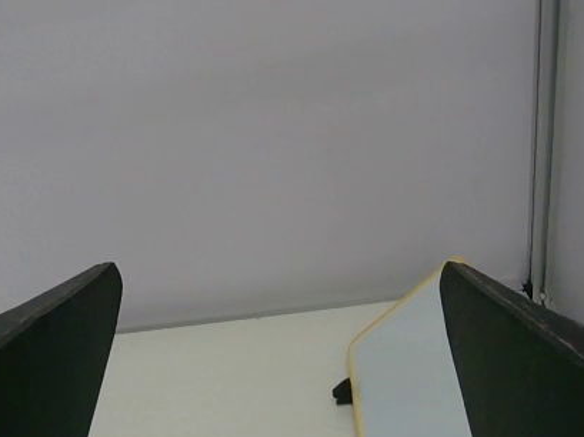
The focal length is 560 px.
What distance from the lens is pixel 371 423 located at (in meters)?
0.663

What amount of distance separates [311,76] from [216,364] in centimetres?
44.5

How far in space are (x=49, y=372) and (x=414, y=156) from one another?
740 millimetres

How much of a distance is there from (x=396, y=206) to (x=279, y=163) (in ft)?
0.618

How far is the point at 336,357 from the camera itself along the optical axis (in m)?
0.811

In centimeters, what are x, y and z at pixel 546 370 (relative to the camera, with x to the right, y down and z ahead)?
(4.2, 2.5, 9.2)

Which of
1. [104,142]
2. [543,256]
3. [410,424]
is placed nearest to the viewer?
[410,424]

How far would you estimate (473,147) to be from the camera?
0.793 metres

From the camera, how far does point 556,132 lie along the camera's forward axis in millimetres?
759

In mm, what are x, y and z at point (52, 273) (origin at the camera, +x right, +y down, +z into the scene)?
(-394, 90, 905)

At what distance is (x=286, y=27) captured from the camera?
71.8cm

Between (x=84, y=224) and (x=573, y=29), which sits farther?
(x=84, y=224)

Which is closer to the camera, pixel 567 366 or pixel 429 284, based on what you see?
pixel 567 366

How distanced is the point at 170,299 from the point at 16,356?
0.863 m

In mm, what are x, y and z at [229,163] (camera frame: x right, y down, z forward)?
(-92, -80, 812)

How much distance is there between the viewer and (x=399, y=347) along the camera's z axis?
704mm

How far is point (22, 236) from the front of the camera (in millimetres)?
882

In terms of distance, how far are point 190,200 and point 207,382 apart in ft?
0.883

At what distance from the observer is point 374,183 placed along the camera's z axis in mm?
824

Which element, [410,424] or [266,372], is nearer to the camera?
[410,424]

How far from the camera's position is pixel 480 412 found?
123 mm

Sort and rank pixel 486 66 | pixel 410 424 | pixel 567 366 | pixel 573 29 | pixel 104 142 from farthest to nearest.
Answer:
1. pixel 104 142
2. pixel 486 66
3. pixel 573 29
4. pixel 410 424
5. pixel 567 366

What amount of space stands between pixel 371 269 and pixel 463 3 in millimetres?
413
